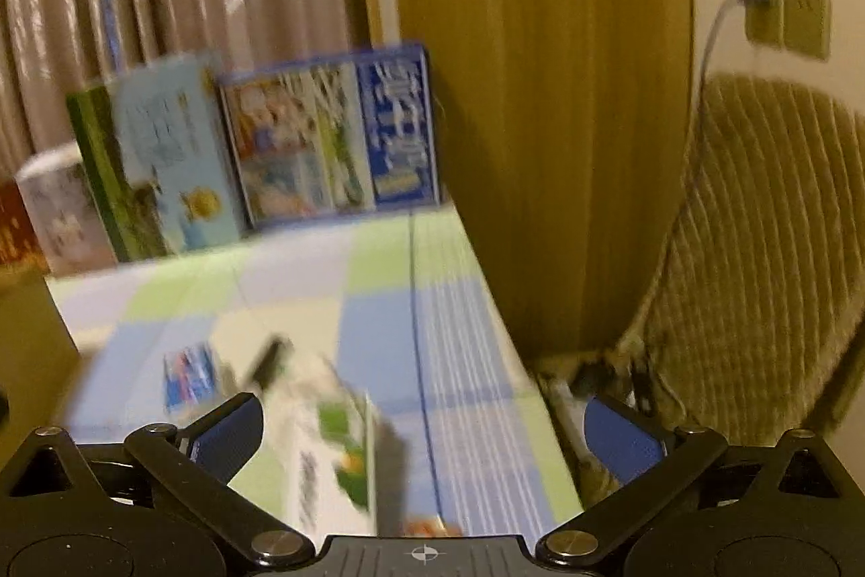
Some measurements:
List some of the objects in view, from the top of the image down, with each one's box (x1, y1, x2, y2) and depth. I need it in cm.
light blue book: [106, 54, 247, 253]; 57.8 cm
blue white small box: [164, 343, 220, 418]; 40.3 cm

